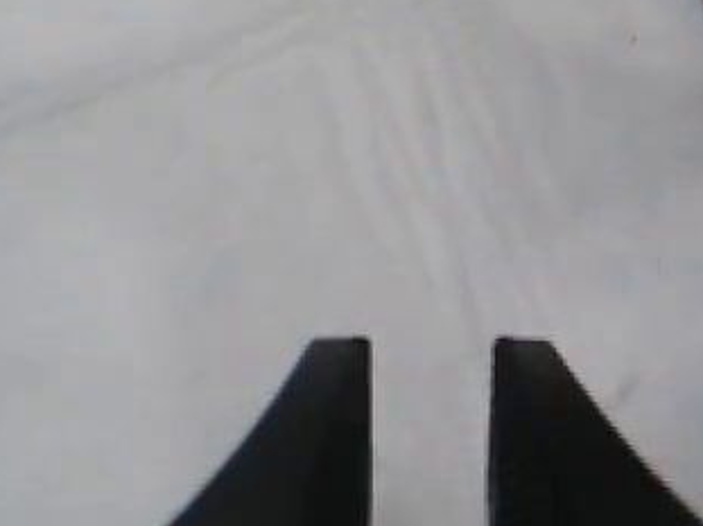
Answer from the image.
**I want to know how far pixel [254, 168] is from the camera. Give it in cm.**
That's 26.8 centimeters.

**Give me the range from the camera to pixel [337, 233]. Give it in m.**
0.267 meters, roughly.

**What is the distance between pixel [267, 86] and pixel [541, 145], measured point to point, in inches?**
I'd say 2.7 inches.

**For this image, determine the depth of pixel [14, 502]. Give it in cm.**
Somewhere near 26.3 centimeters.

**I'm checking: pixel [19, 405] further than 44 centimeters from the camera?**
No

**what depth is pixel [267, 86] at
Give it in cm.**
Roughly 26.9 centimeters.

